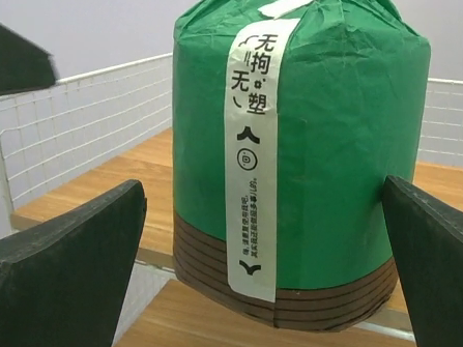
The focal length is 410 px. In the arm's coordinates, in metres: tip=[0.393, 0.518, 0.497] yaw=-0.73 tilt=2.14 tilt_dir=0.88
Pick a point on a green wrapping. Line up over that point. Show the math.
Green wrapping: at (354, 65)
Going straight down, the gripper lands at: (261, 188)
Error right in the image ≈ 0.028 m
Error up in the image ≈ -0.011 m (as if seen from straight overhead; perspective puts the point's pixel above the landing spot)
Image right, in the arm's axes = (cos(yaw), sin(yaw)) = (cos(-0.73), sin(-0.73)) = (0.745, -0.667)
Image up, in the arm's axes = (-sin(yaw), cos(yaw)) = (0.667, 0.745)
Move = error right × image right + error up × image up = 0.028 × (0.745, -0.667) + (-0.011) × (0.667, 0.745) = (0.014, -0.027) m
New position = tip + move = (0.393, 0.518) + (0.014, -0.027) = (0.407, 0.491) m
Length of the move = √(0.014² + (-0.027)²) = 0.030 m
Lined up before the move (within 0.02 m)? 0.030 ≥ 0.02, so no
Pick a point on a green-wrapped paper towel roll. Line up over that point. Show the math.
Green-wrapped paper towel roll: at (301, 73)
Going straight down, the gripper lands at: (261, 188)
Error right in the image ≈ 0.012 m
Error up in the image ≈ -0.013 m (as if seen from straight overhead; perspective puts the point's pixel above the landing spot)
Image right, in the arm's axes = (cos(yaw), sin(yaw)) = (cos(-0.73), sin(-0.73)) = (0.745, -0.667)
Image up, in the arm's axes = (-sin(yaw), cos(yaw)) = (0.667, 0.745)
Move = error right × image right + error up × image up = 0.012 × (0.745, -0.667) + (-0.013) × (0.667, 0.745) = (0.000, -0.018) m
New position = tip + move = (0.393, 0.518) + (0.000, -0.018) = (0.393, 0.500) m
Length of the move = √(0.000² + (-0.018)²) = 0.018 m
Lined up before the move (within 0.02 m)? 0.018 < 0.02, so yes
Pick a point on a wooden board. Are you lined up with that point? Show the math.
Wooden board: at (186, 339)
Going straight down, the gripper lands at: (261, 188)
Error right in the image ≈ -0.064 m
Error up in the image ≈ 0.151 m (as if seen from straight overhead; perspective puts the point's pixel below the landing spot)
Image right, in the arm's axes = (cos(yaw), sin(yaw)) = (cos(-0.73), sin(-0.73)) = (0.745, -0.667)
Image up, in the arm's axes = (-sin(yaw), cos(yaw)) = (0.667, 0.745)
Move = error right × image right + error up × image up = -0.064 × (0.745, -0.667) + 0.151 × (0.667, 0.745) = (0.053, 0.155) m
New position = tip + move = (0.393, 0.518) + (0.053, 0.155) = (0.446, 0.673) m
Length of the move = √(0.053² + 0.155²) = 0.164 m
Lined up (within 0.02 m)? 0.164 ≥ 0.02, so no
